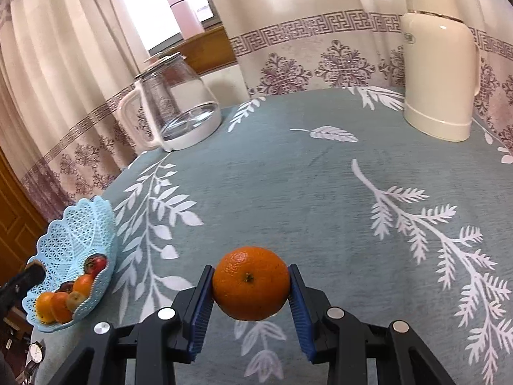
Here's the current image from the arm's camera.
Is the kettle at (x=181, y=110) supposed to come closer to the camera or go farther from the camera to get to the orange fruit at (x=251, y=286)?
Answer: closer
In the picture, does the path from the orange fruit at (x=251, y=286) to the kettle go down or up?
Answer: up
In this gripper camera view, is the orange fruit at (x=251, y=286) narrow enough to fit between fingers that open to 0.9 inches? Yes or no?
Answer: no
